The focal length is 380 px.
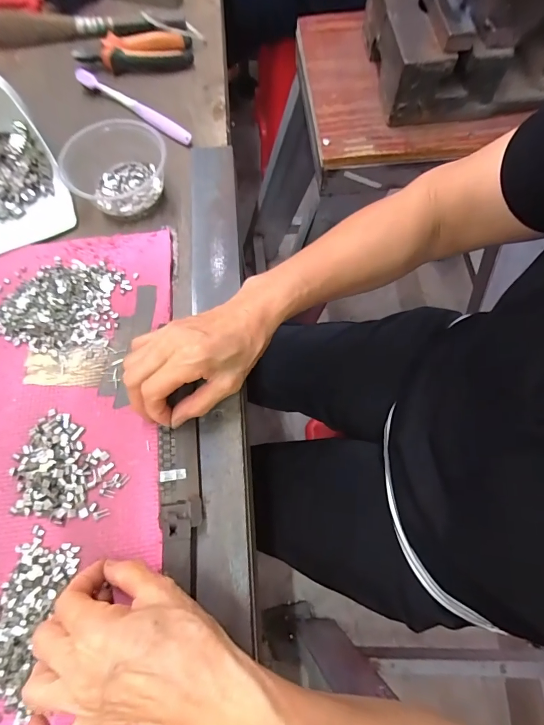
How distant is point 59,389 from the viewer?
0.346 m

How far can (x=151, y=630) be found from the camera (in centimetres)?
22.2

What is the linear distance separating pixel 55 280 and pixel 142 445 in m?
0.187

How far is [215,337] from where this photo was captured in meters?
0.284

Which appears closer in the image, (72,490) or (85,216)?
(72,490)

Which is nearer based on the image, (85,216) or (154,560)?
(154,560)

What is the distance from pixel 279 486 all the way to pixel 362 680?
0.428m

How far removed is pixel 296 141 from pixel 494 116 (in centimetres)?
39.0

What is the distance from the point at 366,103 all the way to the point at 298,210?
516mm

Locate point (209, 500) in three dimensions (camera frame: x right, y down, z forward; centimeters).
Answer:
(-5.3, 11.7, 32.2)

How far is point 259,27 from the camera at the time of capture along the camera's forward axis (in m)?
1.038

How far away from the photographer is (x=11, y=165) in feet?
1.388

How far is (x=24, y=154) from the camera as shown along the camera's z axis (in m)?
0.429

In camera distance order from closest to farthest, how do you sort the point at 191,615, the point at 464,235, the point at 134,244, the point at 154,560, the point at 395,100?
the point at 191,615
the point at 154,560
the point at 464,235
the point at 134,244
the point at 395,100

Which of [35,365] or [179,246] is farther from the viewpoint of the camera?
[179,246]

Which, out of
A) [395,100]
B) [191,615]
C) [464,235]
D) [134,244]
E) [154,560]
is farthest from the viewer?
[395,100]

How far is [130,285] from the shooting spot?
37.9cm

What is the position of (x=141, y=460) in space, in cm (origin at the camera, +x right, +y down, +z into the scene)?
(-11.0, 8.3, 32.3)

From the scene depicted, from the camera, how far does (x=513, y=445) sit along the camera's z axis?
251 millimetres

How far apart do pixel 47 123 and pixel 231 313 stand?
1.324 ft

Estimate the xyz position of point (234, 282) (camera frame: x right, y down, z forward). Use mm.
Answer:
(-38, -83, 392)

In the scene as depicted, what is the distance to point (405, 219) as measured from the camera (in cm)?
33.8

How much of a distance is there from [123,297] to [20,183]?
19.3 cm
